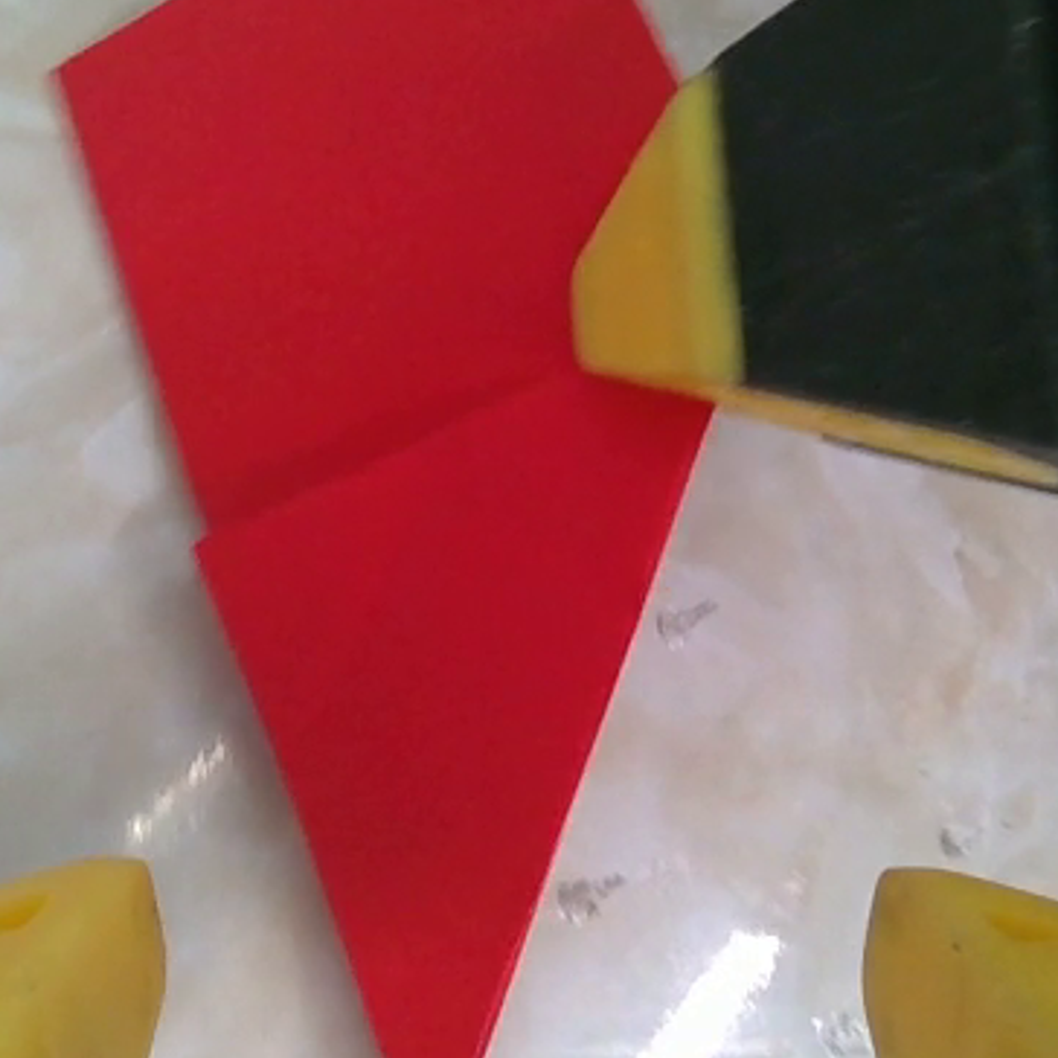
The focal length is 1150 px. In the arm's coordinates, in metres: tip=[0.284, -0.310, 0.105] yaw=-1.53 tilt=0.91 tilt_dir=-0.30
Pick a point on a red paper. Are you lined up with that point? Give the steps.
Red paper: at (356, 385)
Going straight down, the gripper lands at: (267, 938)
Error right in the image ≈ 0.001 m
Error up in the image ≈ 0.083 m
Image right, in the arm's axes = (cos(yaw), sin(yaw)) = (cos(-1.53), sin(-1.53)) = (0.041, -0.999)
Image up, in the arm's axes = (-sin(yaw), cos(yaw)) = (0.999, 0.041)
Move = error right * image right + error up * image up = 0.001 * (0.041, -0.999) + 0.083 * (0.999, 0.041) = (0.083, 0.002) m
Target = tip + move = (0.284, -0.310) + (0.083, 0.002) = (0.367, -0.308) m
Length of the move = sqrt(0.083^2 + 0.002^2) = 0.083 m
Lined up (within 0.02 m)? 0.083 >= 0.02, so no
